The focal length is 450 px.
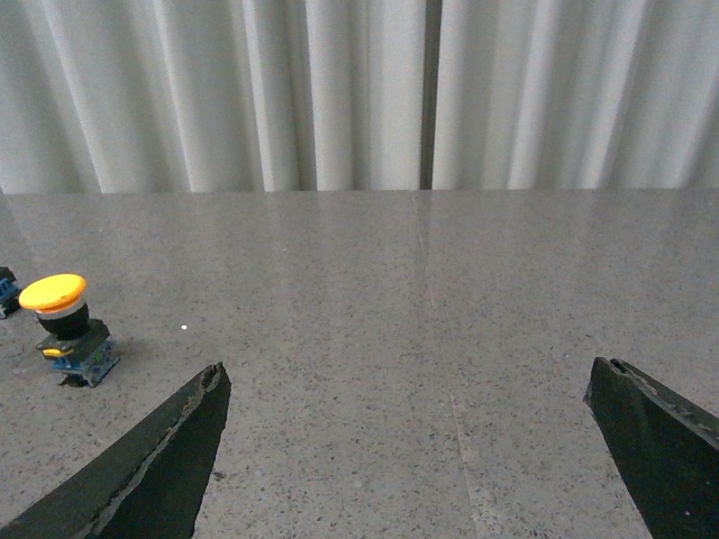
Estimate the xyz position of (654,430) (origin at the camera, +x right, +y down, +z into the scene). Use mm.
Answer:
(53, 28, 80)

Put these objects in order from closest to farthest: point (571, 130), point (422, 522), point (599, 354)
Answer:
point (422, 522) < point (599, 354) < point (571, 130)

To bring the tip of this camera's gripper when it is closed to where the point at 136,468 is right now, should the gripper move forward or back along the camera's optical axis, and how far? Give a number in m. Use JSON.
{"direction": "back", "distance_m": 0.034}

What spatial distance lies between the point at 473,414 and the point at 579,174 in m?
0.540

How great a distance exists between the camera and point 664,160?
0.677 m

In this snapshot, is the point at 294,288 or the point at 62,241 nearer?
the point at 294,288

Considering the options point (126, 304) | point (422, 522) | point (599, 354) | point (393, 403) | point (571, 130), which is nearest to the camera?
point (422, 522)

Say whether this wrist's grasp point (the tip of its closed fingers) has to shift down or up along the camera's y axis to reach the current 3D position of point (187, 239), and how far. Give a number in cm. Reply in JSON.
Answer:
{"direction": "up", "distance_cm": 6.5}

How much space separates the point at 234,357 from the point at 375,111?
0.455 metres

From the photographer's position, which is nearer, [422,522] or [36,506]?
[36,506]

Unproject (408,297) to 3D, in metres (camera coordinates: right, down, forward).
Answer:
(0.046, 0.021, 0.428)

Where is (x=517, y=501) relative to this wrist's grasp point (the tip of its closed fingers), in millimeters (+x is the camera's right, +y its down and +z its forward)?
(80, 104, 147)

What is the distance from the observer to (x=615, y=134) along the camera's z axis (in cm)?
65.0

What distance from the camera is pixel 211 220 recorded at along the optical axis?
0.592 metres

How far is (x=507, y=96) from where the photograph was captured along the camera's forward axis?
64.2 centimetres

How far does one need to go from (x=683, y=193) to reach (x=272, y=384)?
26.34 inches

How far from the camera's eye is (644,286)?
43.9 cm

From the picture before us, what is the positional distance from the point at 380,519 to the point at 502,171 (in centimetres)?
58.5

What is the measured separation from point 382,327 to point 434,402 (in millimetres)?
93

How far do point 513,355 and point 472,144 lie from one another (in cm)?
41.5

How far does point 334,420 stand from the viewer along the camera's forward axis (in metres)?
0.298

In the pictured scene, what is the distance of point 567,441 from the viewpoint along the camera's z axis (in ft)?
0.921

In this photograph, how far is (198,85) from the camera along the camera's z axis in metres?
0.636

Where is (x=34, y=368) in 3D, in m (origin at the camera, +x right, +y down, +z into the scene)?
(-0.253, 0.073, 0.343)

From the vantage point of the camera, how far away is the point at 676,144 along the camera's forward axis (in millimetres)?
660

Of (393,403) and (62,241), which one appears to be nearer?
(393,403)

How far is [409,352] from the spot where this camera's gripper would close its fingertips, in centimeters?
26.3
